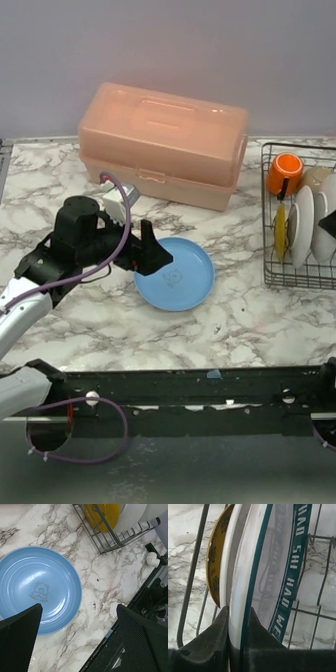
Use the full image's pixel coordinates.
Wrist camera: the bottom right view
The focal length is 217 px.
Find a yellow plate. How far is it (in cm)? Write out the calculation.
Pixel: (214, 553)
Opposite edges: (210, 594), (223, 510)
Size in pixels = sqrt((223 - 210)^2 + (594 - 510)^2) = 85 px
Physical size: about 9.4 cm
Distance from the camera = focal length * physical size / size in pixels = 217 * 9.4 / 85 = 24.0 cm
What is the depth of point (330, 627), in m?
0.32
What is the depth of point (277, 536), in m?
0.17
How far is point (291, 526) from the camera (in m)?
0.19
